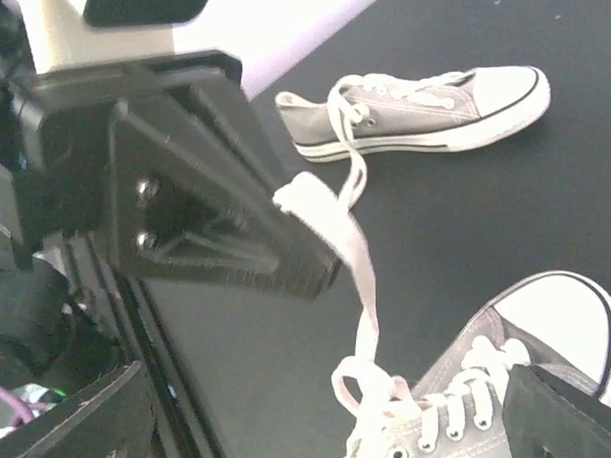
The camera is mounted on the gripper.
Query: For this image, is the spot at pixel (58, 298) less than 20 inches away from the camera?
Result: yes
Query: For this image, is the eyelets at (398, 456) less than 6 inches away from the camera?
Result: no
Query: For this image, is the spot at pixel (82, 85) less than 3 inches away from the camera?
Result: no
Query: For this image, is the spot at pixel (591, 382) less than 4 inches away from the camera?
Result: no
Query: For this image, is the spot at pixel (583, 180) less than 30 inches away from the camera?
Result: yes
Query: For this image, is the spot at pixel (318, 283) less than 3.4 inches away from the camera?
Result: no
